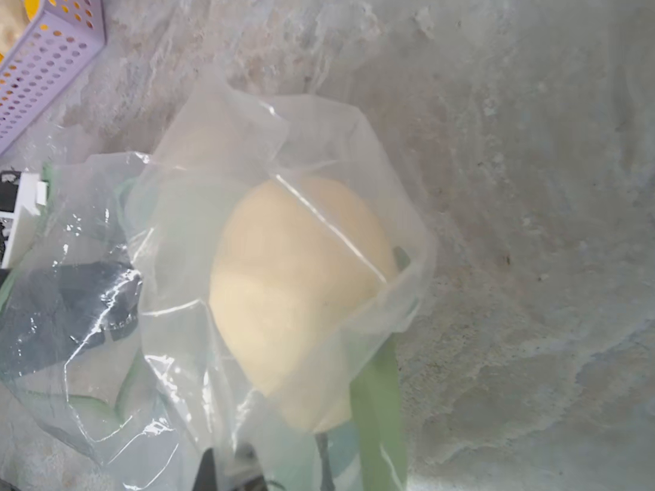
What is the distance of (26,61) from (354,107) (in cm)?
39.0

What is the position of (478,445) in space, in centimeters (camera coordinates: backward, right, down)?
(-23.8, 7.4, 9.7)

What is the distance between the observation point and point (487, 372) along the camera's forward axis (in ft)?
0.785

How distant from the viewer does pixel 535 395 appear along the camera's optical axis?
23.1 cm

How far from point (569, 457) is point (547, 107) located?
15.8 centimetres

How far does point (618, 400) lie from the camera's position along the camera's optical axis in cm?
21.9

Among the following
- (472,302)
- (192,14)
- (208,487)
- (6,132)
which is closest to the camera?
(208,487)

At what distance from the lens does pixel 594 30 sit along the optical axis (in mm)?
231

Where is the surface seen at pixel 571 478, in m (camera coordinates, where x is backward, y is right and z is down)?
(-0.223, 0.107, 0.100)

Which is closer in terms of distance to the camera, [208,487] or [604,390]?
[208,487]

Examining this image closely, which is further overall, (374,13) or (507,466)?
(374,13)

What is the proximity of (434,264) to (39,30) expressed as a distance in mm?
432

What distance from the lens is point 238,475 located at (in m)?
0.078

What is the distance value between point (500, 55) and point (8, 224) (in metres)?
0.360

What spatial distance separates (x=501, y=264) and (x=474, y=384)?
0.061m

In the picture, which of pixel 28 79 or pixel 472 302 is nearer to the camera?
pixel 472 302

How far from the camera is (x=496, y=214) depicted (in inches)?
9.55

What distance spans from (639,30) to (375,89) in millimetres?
120

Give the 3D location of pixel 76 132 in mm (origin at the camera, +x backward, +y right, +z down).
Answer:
(-423, -301, -127)

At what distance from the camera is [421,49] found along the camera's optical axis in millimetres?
264

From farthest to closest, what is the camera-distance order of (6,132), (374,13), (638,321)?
1. (6,132)
2. (374,13)
3. (638,321)

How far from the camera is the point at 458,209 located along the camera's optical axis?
251 mm

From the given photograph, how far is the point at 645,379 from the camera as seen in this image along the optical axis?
0.707 ft
